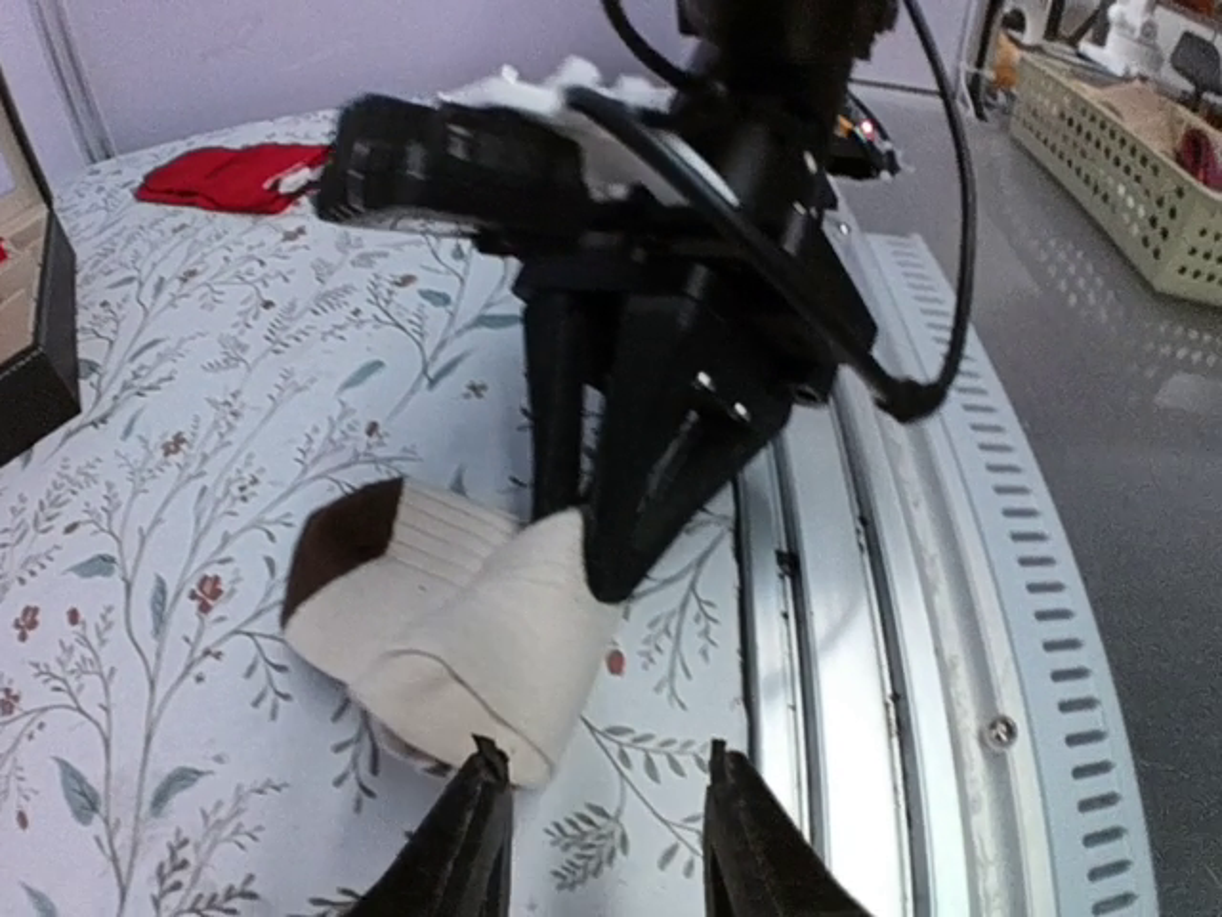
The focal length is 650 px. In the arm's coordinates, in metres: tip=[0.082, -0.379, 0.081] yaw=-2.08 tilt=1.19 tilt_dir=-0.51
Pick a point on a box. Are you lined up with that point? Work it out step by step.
Box: pixel (41, 400)
Where the gripper would land if lowered vertically: (613, 842)
Error right in the picture: about -0.288 m
Error up in the picture: about 0.159 m
Picture right, in the arm's axes = (cos(yaw), sin(yaw)) = (cos(-2.08), sin(-2.08)) = (-0.487, -0.873)
Picture up, in the arm's axes = (-sin(yaw), cos(yaw)) = (0.873, -0.487)
Move = error right * picture right + error up * picture up = -0.288 * (-0.487, -0.873) + 0.159 * (0.873, -0.487) = (0.279, 0.174) m
New position = tip + move = (0.082, -0.379) + (0.279, 0.174) = (0.361, -0.205) m
Length of the move = sqrt(0.279^2 + 0.174^2) = 0.329 m
Lined up (within 0.02 m)? 0.329 >= 0.02, so no
